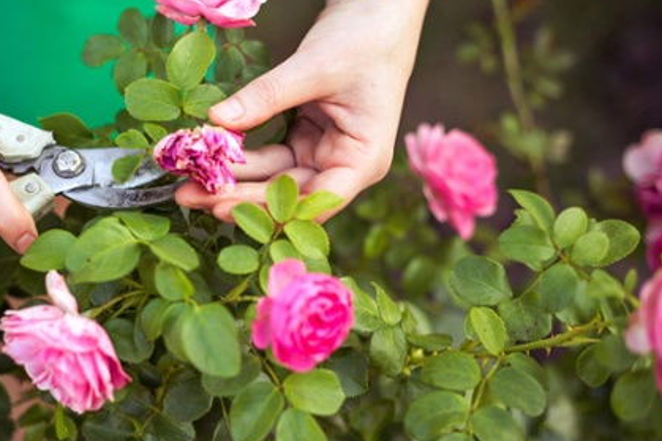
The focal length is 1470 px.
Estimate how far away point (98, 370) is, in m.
0.690
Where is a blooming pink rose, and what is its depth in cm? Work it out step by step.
Location: (63, 350)
Edges: (26, 309), (108, 399)
Size in the image = √((108 − 26)² + (399 − 309)²) = 122 px
True size ≈ 5.7 cm
Depth = focal length × true size ÷ size in the image = 1470 × 5.7 ÷ 122 = 68.7 cm
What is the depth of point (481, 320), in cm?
75.4
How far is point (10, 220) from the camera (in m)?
0.748
